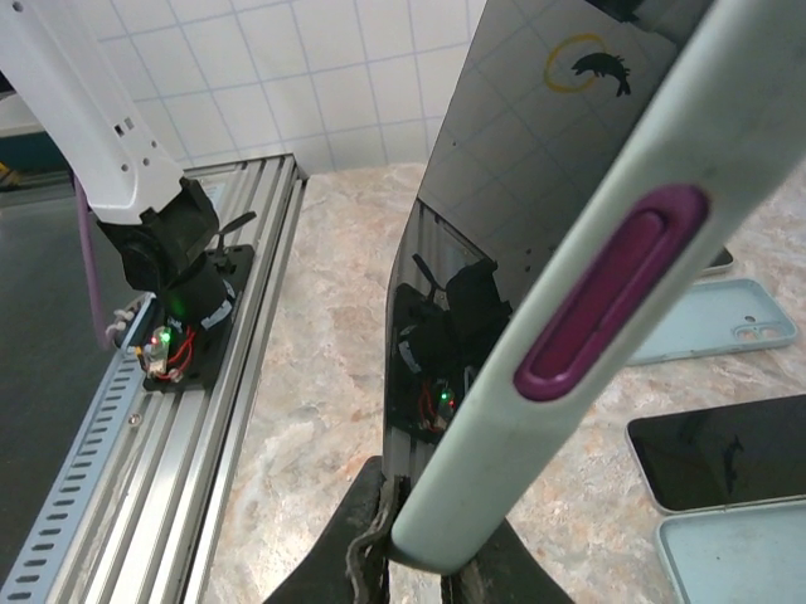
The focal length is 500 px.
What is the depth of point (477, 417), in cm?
5.3
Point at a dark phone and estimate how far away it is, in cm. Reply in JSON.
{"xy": [734, 453], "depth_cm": 33.5}
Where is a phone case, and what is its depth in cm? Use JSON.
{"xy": [720, 317], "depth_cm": 42.0}
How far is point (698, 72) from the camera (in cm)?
3.6
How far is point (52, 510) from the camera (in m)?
0.39
